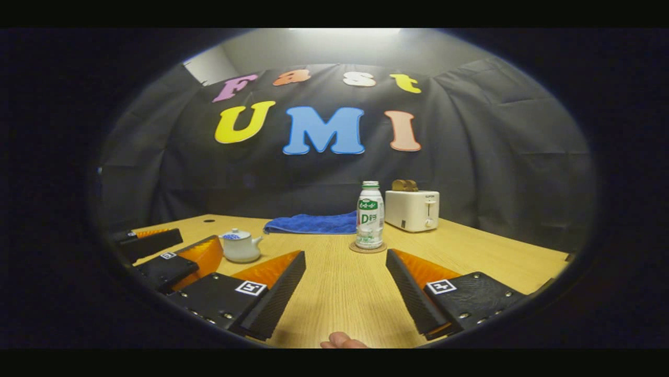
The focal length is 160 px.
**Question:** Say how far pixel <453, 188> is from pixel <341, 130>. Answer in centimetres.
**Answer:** 68.6 cm.

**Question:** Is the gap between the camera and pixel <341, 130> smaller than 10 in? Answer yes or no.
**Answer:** No.

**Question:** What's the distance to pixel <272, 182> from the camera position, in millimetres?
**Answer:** 653 mm.

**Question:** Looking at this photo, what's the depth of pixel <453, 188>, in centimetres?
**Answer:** 67.3 cm.

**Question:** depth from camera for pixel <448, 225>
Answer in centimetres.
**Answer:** 50.5 cm.

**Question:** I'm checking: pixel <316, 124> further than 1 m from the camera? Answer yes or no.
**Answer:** No.

